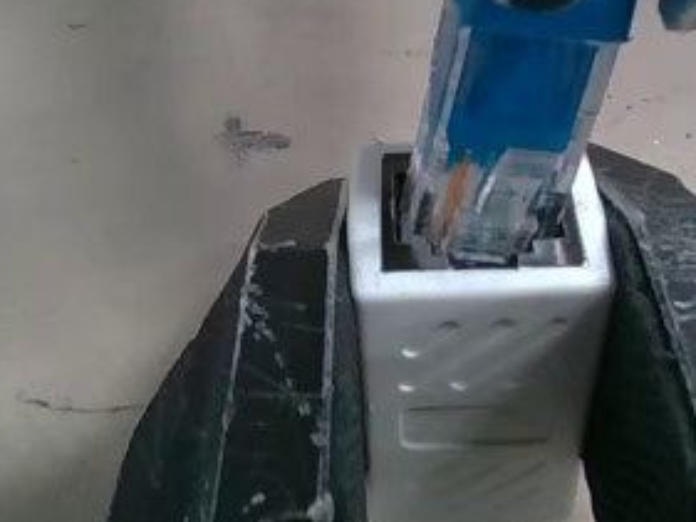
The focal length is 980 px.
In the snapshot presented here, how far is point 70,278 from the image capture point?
0.349ft

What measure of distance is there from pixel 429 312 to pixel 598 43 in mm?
23

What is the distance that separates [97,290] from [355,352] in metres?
0.041

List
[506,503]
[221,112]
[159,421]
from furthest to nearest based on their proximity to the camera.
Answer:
[221,112]
[506,503]
[159,421]

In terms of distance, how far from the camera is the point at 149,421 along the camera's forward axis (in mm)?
68

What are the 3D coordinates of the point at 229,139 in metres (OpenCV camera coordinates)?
(-0.014, -0.015, 0.117)

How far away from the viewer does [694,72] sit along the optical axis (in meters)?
0.123

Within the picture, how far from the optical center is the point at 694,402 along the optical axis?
63 millimetres

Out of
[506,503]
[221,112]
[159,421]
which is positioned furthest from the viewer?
[221,112]

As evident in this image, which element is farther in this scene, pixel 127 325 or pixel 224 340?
pixel 127 325

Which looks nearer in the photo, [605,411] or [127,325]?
[605,411]

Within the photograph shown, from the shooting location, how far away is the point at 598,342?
0.077 metres

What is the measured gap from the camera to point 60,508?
0.094 meters

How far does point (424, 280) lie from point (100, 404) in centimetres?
4.1

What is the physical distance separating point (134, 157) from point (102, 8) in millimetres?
25

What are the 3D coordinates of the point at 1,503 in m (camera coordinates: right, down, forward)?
(-0.032, 0.022, 0.094)

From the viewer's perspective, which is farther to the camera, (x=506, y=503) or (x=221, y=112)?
(x=221, y=112)

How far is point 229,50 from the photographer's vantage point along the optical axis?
125 mm

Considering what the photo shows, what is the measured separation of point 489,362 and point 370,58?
0.192ft

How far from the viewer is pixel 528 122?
0.069 m

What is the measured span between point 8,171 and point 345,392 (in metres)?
0.062

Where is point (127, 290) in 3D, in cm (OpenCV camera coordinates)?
(-2.3, 0.3, 10.6)

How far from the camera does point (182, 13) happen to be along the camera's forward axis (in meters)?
0.127
